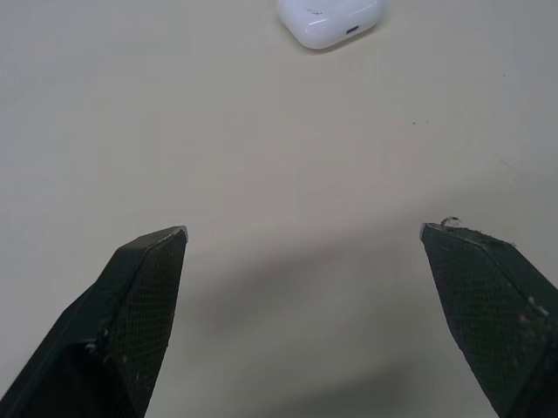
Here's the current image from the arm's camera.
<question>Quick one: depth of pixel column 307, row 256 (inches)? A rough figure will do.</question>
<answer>5</answer>
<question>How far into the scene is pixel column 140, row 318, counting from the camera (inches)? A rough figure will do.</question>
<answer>3</answer>
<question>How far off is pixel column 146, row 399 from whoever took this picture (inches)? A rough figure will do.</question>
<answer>3</answer>
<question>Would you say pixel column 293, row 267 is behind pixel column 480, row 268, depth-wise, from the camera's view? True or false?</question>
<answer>true</answer>
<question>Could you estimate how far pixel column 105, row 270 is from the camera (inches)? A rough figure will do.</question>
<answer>3</answer>
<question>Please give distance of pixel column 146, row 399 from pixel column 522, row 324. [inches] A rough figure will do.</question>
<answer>3</answer>
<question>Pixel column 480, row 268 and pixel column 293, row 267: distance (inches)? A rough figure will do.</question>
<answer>3</answer>
